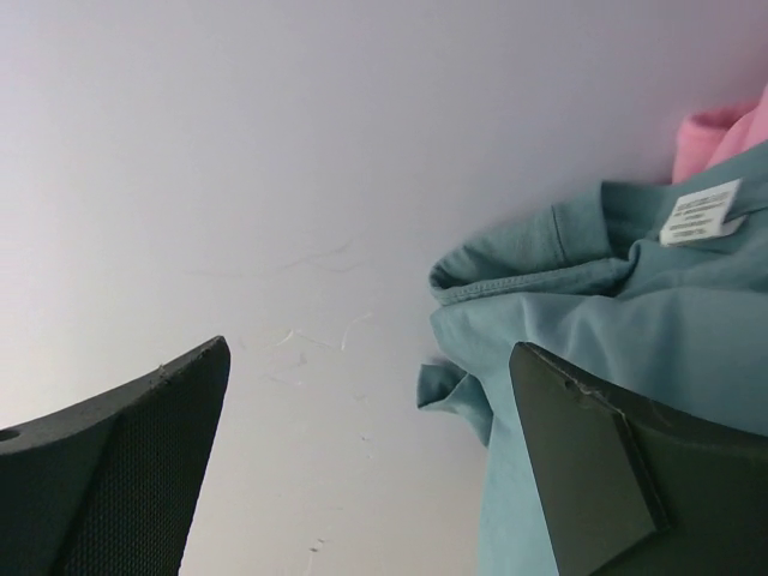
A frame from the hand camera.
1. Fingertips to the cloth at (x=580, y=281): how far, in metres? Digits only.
0.119
